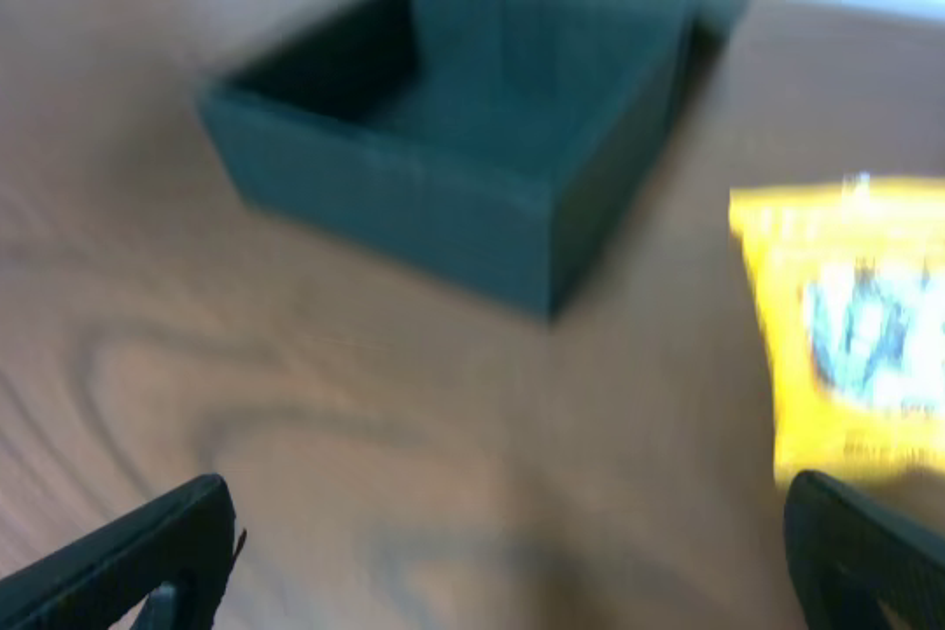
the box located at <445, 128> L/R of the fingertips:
left
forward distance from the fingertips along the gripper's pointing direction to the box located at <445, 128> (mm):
327
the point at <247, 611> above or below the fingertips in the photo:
below
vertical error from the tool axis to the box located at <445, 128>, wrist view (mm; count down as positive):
-25
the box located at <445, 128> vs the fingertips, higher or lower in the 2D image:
higher
